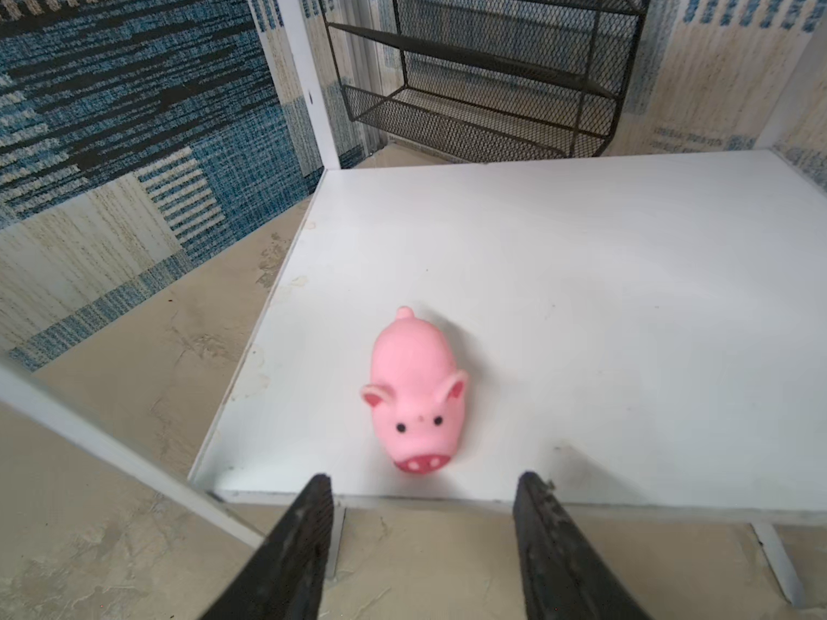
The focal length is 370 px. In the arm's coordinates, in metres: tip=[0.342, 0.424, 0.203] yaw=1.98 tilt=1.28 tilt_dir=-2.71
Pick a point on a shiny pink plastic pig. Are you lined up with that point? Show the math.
Shiny pink plastic pig: at (415, 398)
Going straight down, the gripper lands at: (427, 527)
Error right in the picture ≈ -0.001 m
Error up in the picture ≈ 0.027 m
Picture right, in the arm's axes = (cos(yaw), sin(yaw)) = (cos(1.98), sin(1.98)) = (-0.398, 0.917)
Picture up, in the arm's axes = (-sin(yaw), cos(yaw)) = (-0.917, -0.398)
Move = error right × picture right + error up × picture up = -0.001 × (-0.398, 0.917) + 0.027 × (-0.917, -0.398) = (-0.024, -0.012) m
Goal = tip + move = (0.342, 0.424) + (-0.024, -0.012) = (0.318, 0.412) m
Distance to move = √((-0.024)² + (-0.012)²) = 0.027 m
Lined up (within 0.02 m)? 0.027 ≥ 0.02, so no
